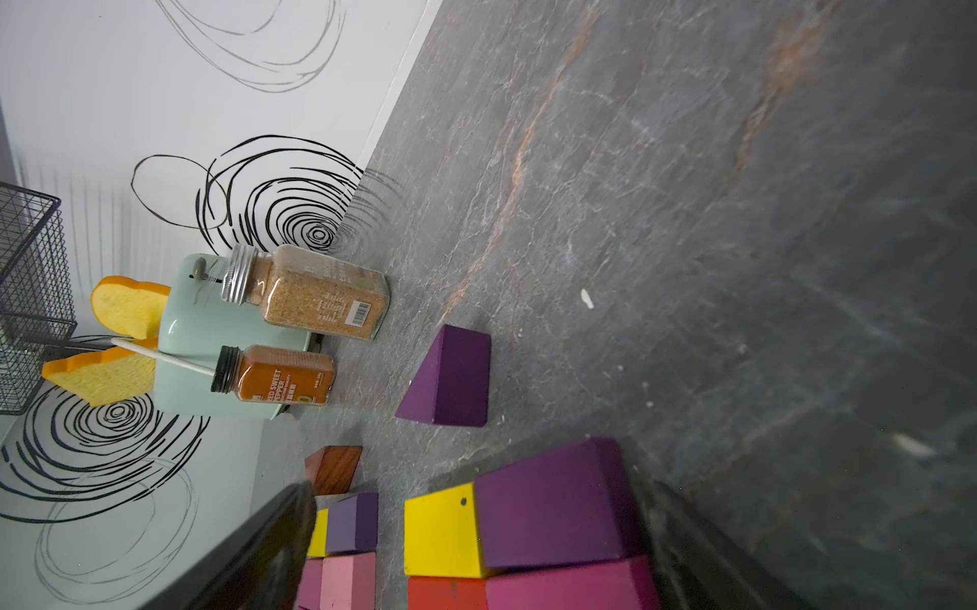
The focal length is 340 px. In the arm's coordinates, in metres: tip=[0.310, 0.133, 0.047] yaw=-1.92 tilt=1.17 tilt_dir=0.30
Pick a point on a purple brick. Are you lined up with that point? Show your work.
Purple brick: at (550, 507)
Spot straight below the gripper: (549, 491)
Error right in the image ≈ 0.000 m
Error up in the image ≈ -0.004 m
Image right, in the arm's axes = (cos(yaw), sin(yaw)) = (cos(-1.92), sin(-1.92)) = (-0.342, -0.940)
Image up, in the arm's axes = (-sin(yaw), cos(yaw)) = (0.940, -0.342)
Move = error right × image right + error up × image up = 0.000 × (-0.342, -0.940) + (-0.004) × (0.940, -0.342) = (-0.004, 0.001) m
New position = tip + move = (0.310, 0.133) + (-0.004, 0.001) = (0.306, 0.134) m
Distance to move = √((-0.004)² + 0.001²) = 0.004 m
Lined up (within 0.02 m)? 0.004 < 0.02, so yes
